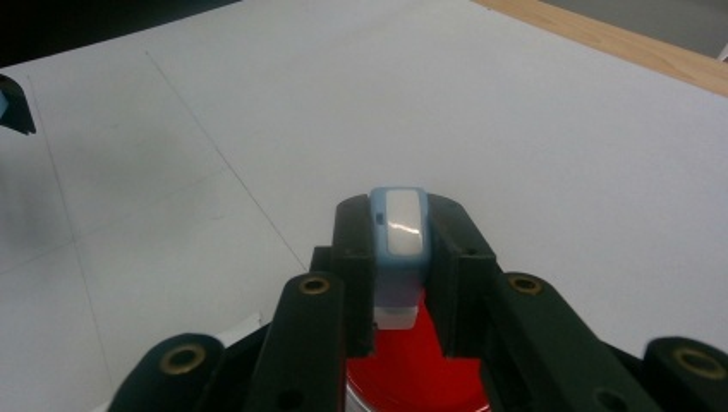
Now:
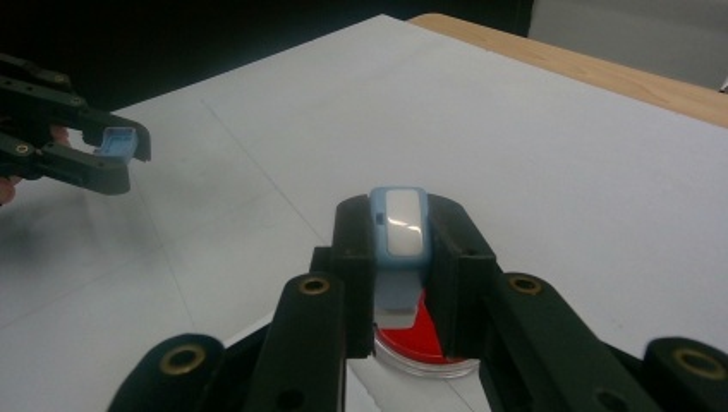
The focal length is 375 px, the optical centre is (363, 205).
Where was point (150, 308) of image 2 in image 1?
[45, 328]
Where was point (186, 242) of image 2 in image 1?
[106, 236]
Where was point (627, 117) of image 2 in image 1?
[654, 95]
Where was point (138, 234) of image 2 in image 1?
[43, 222]
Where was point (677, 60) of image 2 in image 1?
[670, 38]
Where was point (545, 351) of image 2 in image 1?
on the gripper
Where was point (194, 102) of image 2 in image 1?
[136, 54]
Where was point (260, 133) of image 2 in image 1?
[213, 95]
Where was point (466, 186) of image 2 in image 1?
[464, 173]
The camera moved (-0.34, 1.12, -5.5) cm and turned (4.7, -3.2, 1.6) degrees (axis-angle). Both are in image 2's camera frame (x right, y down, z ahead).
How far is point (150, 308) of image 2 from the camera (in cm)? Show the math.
Same point in image 1: (45, 328)
Lens distortion: small
Corrected for the turn = (45, 328) rotated by (-4.7, 3.2, -1.6) degrees = (74, 365)
Parallax in x = 74 − 150 = -76 px
Pixels from centre = 74 − 363 = -289 px
Depth = (focal length × move right − pixels from centre × move ahead) / parallax = (375 × (-0.34) − (-289) × (-5.5)) / (-76) = (-127.5 − 1589.5) / (-76) = -1717 / (-76) = 22.6 cm
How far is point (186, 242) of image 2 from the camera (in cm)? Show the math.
Same point in image 1: (106, 236)
Lens distortion: small
Corrected for the turn = (106, 236) rotated by (-4.7, 3.2, -1.6) degrees = (134, 272)
Parallax in x = 134 − 186 = -52 px
Pixels from centre = 134 − 363 = -229 px
Depth = (focal length × move right − pixels from centre × move ahead) / parallax = (375 × (-0.34) − (-229) × (-5.5)) / (-52) = (-127.5 − 1259.5) / (-52) = -1387 / (-52) = 26.7 cm
